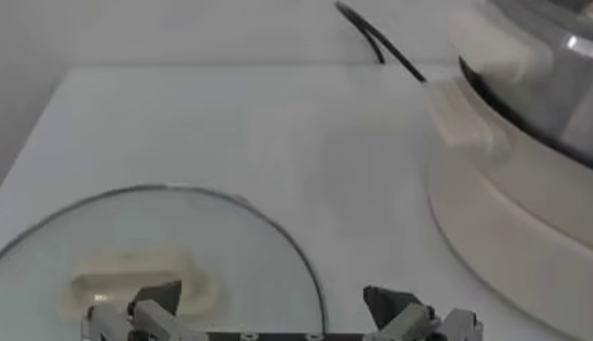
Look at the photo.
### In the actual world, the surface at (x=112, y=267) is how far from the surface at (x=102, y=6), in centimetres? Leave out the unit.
41.0

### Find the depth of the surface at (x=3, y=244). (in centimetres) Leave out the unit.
37.8

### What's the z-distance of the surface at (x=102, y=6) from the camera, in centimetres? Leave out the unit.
57.1

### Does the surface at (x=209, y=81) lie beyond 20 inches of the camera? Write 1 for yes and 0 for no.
1

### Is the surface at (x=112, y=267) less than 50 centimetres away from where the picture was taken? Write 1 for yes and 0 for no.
1

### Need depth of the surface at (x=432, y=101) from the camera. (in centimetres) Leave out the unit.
37.5

